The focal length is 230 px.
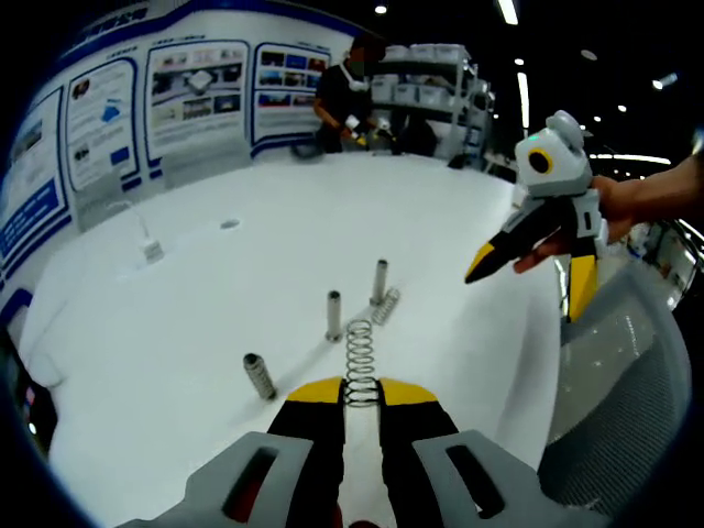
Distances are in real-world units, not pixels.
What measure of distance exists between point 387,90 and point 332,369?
2850 mm

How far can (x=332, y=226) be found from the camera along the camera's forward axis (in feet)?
1.43

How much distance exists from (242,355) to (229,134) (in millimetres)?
2172

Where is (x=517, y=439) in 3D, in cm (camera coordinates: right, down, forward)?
(14.6, 15.3, 12.9)

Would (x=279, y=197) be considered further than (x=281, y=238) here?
Yes

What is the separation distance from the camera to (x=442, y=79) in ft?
8.14

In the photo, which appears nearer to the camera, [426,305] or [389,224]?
[426,305]

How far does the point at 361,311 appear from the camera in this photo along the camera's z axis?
0.854 ft

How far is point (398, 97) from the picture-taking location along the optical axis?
2.05 m

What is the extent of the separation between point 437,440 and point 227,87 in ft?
7.69

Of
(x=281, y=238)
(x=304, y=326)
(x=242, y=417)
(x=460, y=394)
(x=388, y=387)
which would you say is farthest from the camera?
(x=281, y=238)

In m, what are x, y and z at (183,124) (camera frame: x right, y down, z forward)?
(-1.396, -1.171, 1.226)

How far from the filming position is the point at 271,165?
950 mm

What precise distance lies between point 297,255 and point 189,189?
0.67 meters

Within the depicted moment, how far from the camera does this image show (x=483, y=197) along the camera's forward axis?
76.8 centimetres

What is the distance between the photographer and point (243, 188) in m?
0.63

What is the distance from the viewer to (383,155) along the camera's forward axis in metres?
1.36

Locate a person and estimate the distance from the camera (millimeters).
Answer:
[347, 94], 1125 millimeters
